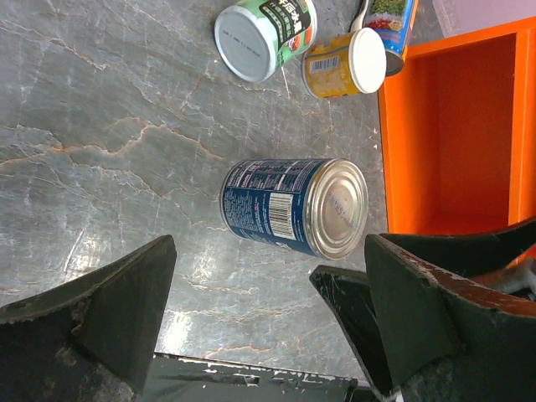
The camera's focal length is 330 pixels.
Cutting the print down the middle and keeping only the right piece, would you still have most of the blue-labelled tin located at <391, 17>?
yes
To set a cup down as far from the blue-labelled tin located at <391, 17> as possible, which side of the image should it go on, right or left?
left
